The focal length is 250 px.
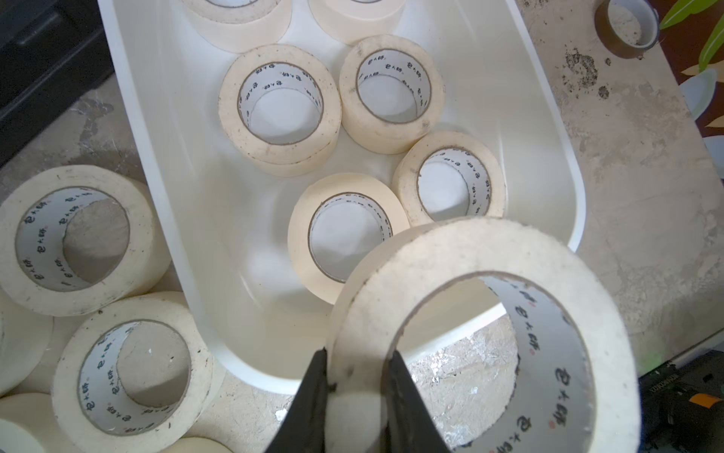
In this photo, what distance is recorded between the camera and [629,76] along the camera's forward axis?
36.9 cm

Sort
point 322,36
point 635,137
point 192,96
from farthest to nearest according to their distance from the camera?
point 635,137, point 322,36, point 192,96

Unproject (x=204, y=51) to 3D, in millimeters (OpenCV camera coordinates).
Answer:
(-169, -174, 276)

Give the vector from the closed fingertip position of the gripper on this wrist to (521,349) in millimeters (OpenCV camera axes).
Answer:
(76, 6, 24)

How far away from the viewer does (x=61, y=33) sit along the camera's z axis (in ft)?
0.670

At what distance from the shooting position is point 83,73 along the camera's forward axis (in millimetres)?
236

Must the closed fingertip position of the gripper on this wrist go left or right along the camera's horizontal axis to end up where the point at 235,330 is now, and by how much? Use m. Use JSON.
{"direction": "left", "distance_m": 0.089}

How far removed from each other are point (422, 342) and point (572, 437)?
98mm

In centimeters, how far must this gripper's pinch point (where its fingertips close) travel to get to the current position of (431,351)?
10.5

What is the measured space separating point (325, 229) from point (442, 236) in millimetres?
194

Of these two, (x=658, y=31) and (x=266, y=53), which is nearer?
(x=266, y=53)

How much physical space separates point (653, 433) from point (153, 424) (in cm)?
51.1

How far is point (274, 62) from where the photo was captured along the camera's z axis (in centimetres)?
25.1

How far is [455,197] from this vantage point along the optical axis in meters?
0.297

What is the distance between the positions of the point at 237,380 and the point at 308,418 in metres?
0.225

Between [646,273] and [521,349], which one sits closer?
[521,349]

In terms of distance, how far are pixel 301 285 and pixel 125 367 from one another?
16.9 centimetres

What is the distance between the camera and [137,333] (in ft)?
0.768

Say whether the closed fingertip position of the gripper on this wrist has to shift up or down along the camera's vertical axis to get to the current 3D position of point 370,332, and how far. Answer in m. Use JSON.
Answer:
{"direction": "up", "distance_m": 0.018}

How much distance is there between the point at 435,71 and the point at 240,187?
0.238 metres

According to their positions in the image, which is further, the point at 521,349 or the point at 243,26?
the point at 243,26

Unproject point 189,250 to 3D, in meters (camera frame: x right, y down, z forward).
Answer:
(-0.114, 0.018, 0.170)

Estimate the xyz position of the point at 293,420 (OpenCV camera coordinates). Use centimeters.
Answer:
(-1.6, 4.7, 6.4)

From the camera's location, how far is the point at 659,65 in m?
0.382

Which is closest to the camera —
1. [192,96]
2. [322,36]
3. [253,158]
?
[253,158]

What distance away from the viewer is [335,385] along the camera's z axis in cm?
7.7

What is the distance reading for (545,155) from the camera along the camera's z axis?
238 millimetres
